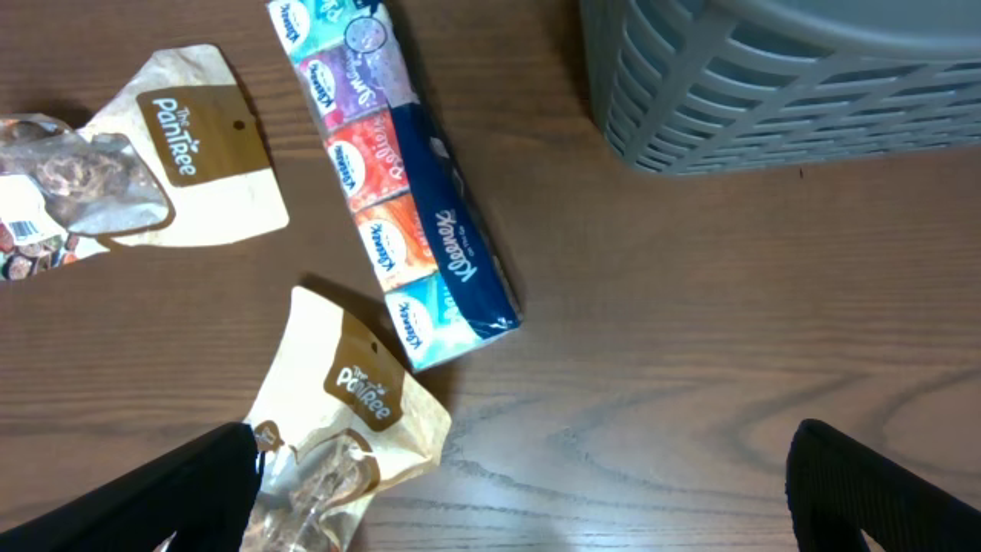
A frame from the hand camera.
| lateral correction for the tan Pantree pouch at x=348, y=422 | Left. |
| the tan Pantree pouch at x=348, y=422 ahead of fingertips along the gripper's axis | 18 centimeters. |
| the long Kleenex tissue pack at x=420, y=229 distance from fingertips | 22 centimeters. |
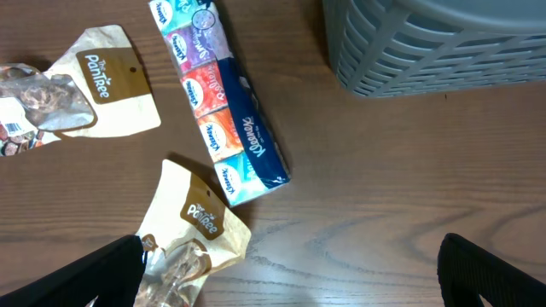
| lateral correction for the beige snack pouch at x=194, y=234 | Left. |
| the long Kleenex tissue pack at x=243, y=148 ahead of fingertips along the gripper's axis | 21 centimeters. |
